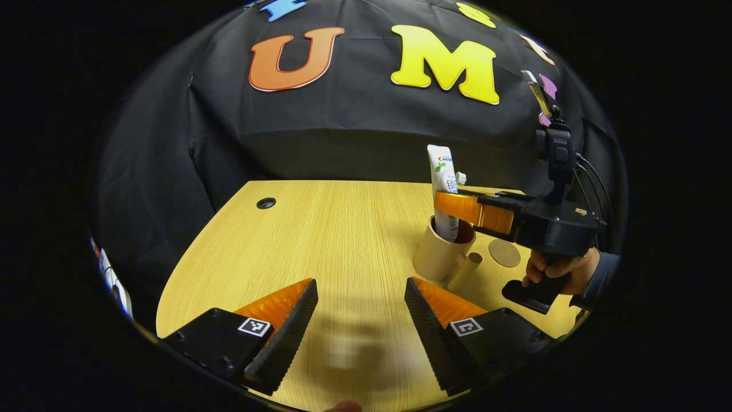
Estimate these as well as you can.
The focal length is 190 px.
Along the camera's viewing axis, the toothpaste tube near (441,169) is 21.6 centimetres out.
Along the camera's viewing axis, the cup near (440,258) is 24.0 centimetres out.
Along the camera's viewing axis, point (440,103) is 42.5 centimetres out.
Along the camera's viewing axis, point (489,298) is 22.7 centimetres out.
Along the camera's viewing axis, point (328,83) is 38.6 centimetres out.
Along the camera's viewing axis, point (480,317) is 7.5 centimetres out.
